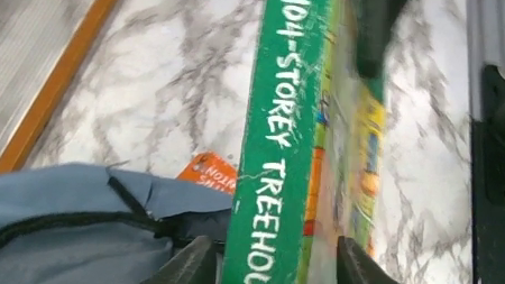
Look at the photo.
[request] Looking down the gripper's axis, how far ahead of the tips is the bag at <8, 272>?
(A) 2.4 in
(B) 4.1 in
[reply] (B) 4.1 in
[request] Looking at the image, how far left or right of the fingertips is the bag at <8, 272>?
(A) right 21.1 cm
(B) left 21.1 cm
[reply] (B) left 21.1 cm
